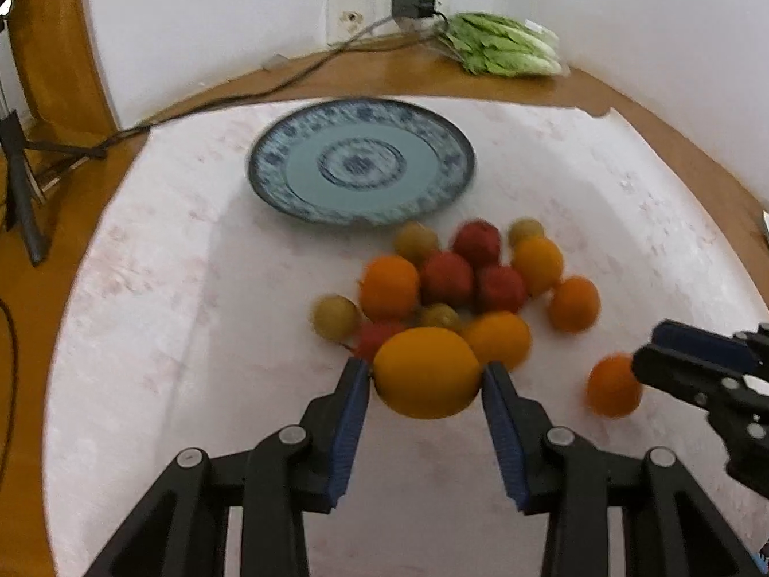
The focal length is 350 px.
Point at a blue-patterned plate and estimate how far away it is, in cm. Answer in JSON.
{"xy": [343, 162], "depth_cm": 26.3}
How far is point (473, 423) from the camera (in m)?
0.164
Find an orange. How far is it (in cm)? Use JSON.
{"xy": [613, 389], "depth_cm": 15.3}
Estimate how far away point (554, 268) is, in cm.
19.7
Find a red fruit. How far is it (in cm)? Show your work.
Location: (476, 242)
Endpoints: (460, 226), (499, 260)
Apparent size = √((499 - 460)² + (260 - 226)²) = 52 px
Actual size ≈ 3.0 cm
Depth = focal length × actual size / apparent size = 350 × 3.0 / 52 = 20.2 cm
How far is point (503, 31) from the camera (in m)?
0.421
